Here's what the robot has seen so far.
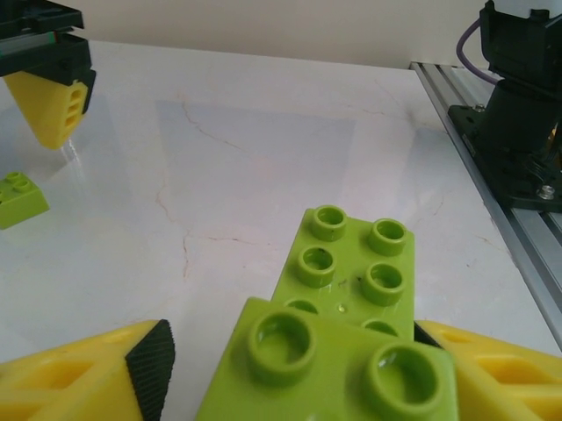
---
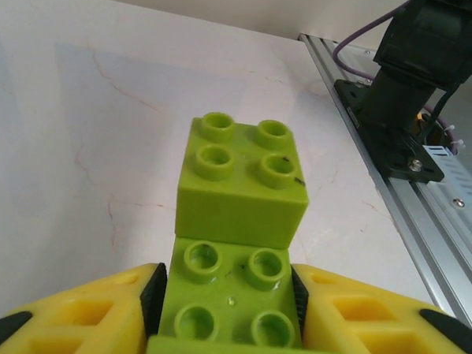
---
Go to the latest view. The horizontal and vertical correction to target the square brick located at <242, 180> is 4 millimetres right and 34 millimetres up.
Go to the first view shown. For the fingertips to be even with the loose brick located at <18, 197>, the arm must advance 144 millimetres.
